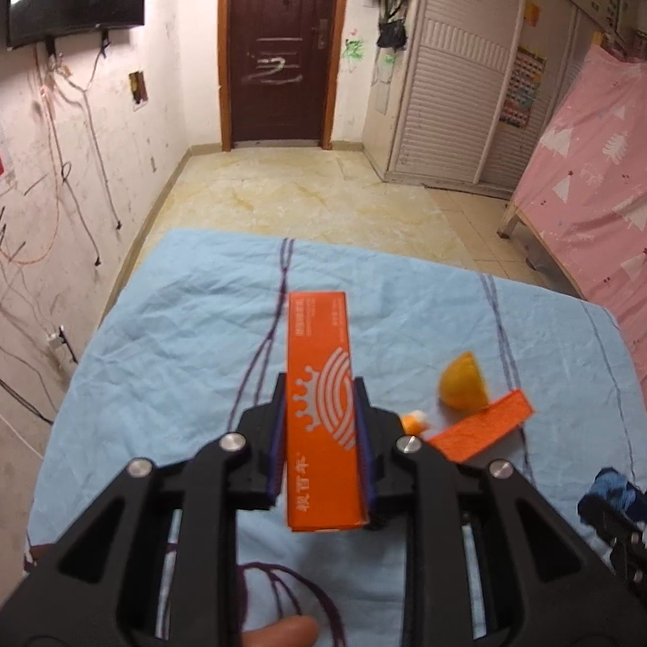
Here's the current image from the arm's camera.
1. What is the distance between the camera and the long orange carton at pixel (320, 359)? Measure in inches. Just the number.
4.3
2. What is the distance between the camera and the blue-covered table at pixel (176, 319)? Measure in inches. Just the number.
8.9
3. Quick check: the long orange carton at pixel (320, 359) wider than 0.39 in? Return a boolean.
true
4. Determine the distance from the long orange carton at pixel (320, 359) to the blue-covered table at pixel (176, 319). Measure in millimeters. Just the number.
163
